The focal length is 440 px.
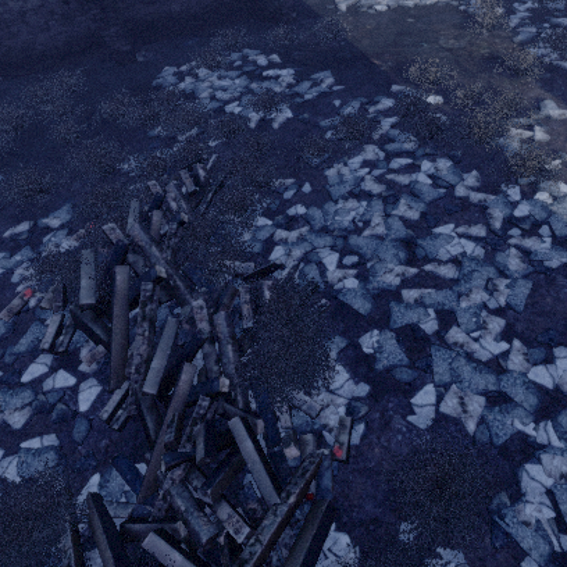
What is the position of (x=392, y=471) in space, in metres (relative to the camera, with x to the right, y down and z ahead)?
(1.31, 2.18, 5.27)

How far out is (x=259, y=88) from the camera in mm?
11287

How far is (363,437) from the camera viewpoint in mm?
5558

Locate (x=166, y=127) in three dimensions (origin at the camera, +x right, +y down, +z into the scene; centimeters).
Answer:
(-276, -381, 1083)

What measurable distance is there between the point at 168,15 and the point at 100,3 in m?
2.29

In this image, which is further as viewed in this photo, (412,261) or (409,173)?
(409,173)

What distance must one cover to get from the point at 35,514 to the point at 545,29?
14.5 meters

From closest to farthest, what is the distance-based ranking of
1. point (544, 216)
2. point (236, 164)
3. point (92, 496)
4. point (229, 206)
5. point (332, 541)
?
1. point (332, 541)
2. point (92, 496)
3. point (544, 216)
4. point (229, 206)
5. point (236, 164)

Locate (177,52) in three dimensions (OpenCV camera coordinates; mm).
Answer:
(-3219, -7209, 13700)

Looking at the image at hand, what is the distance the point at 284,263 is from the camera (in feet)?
24.6

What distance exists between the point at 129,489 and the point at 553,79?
11.4 m

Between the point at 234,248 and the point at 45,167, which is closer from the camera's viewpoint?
the point at 234,248

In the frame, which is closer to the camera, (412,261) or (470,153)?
(412,261)

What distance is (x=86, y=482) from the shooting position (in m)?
6.00

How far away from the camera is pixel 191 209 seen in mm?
8467

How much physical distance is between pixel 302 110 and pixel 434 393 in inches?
296

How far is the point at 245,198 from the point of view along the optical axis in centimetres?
810

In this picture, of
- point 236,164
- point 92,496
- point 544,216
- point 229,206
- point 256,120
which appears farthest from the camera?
point 256,120

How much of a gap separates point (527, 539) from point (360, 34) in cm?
1282

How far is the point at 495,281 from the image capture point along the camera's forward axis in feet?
21.0

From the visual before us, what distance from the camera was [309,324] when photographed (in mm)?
6396

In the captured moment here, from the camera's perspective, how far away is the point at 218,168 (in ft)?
29.8

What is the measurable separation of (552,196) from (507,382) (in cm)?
376
